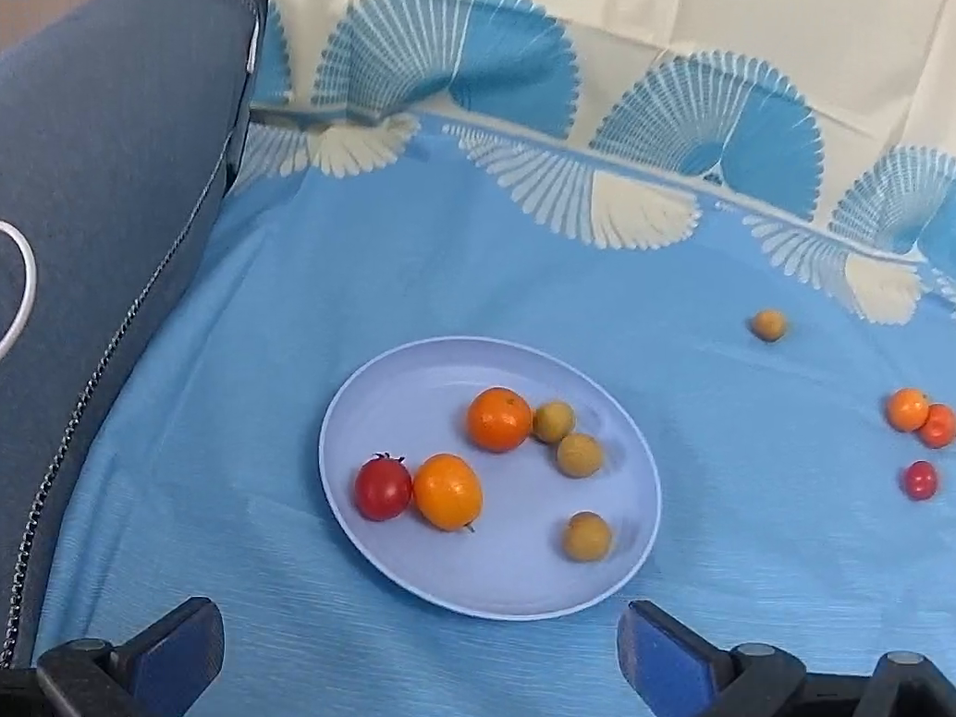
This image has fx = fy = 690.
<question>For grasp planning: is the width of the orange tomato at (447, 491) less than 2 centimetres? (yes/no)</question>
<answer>no</answer>
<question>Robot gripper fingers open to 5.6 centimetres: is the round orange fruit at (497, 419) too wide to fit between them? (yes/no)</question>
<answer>no</answer>
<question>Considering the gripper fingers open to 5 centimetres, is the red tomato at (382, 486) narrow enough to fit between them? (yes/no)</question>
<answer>yes</answer>
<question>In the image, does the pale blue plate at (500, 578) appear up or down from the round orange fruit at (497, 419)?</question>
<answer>down</answer>
